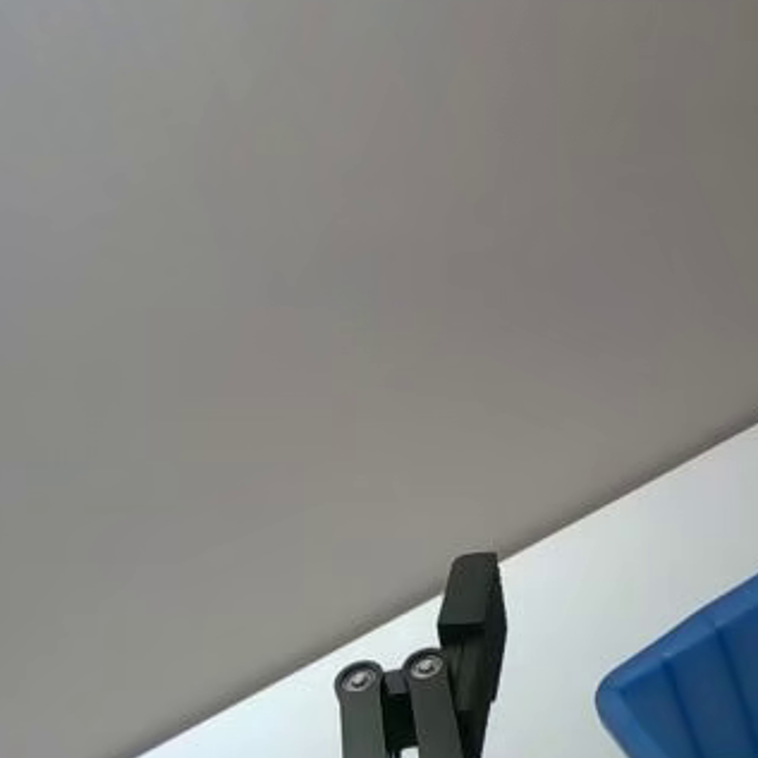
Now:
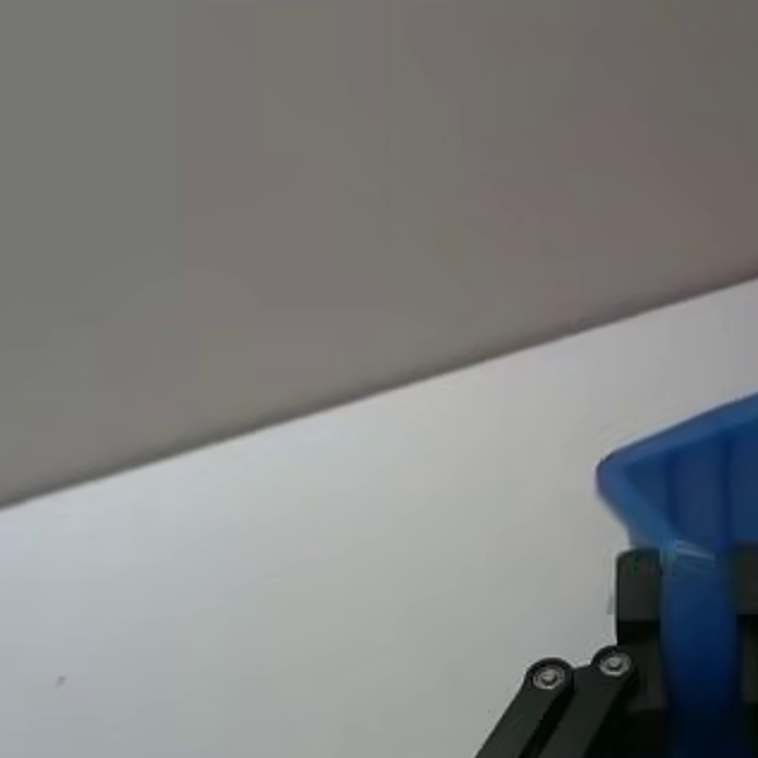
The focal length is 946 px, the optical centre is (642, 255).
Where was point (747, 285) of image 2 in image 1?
out of view
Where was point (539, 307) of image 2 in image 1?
[558, 488]
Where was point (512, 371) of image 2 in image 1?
[539, 561]
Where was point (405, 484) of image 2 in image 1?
hidden
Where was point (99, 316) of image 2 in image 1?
[130, 588]
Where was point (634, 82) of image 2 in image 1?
[608, 254]
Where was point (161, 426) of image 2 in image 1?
[206, 681]
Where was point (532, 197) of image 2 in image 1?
[529, 385]
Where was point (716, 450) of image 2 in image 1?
[714, 650]
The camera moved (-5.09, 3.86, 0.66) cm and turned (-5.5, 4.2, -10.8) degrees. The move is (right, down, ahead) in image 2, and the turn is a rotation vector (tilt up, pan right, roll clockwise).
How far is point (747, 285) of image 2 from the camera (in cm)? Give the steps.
Same point in image 1: out of view, so can't triangulate
Depth: about 60.6 cm
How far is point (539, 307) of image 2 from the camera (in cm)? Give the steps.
Same point in image 1: (558, 488)
Lens distortion: small
With the camera's turn undone = (558, 488) rotated by (5.5, -4.2, 10.8) degrees = (456, 370)
Shift in x = 456 - 539 = -83 px
Pixels from centre = 456 - 642 = -186 px
Depth = (focal length * move right - pixels from centre * move ahead) / shift = (946 * (-5.09) - (-186) * 0.66) / (-83) = (-4815.14 - (-122.76)) / (-83) = -4692.38 / (-83) = 56.5 cm
